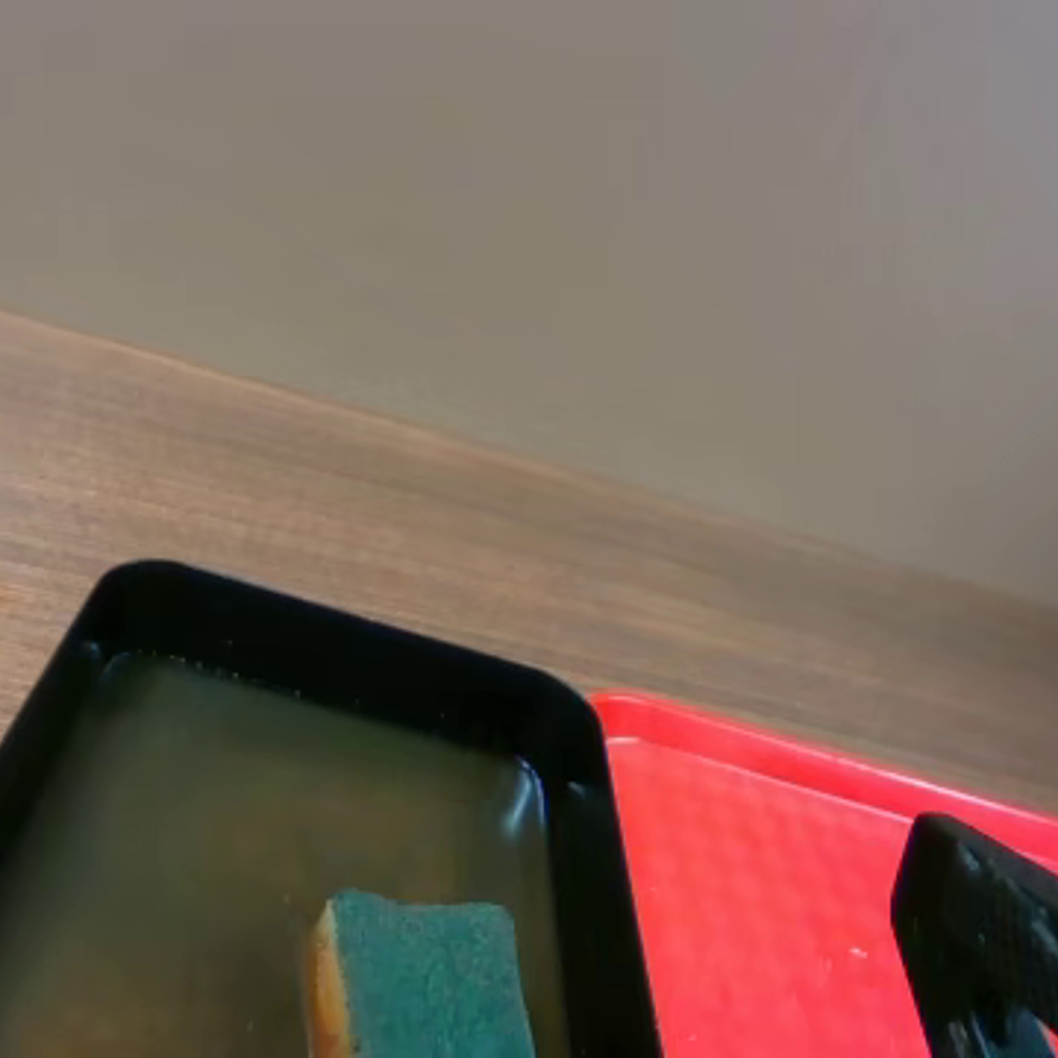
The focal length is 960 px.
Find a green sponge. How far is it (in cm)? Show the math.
Position in the image: (415, 997)
Edge pixels: (312, 974), (518, 974)
Apparent size = 518 - 312 = 206 px
Physical size ~ 5.5 cm
Distance = focal length * physical size / apparent size = 960 * 5.5 / 206 = 25.6 cm
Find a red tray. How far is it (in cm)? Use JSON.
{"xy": [762, 818], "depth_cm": 39.5}
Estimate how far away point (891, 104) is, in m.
0.541
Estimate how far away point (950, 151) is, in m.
0.557
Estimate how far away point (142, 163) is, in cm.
52.7
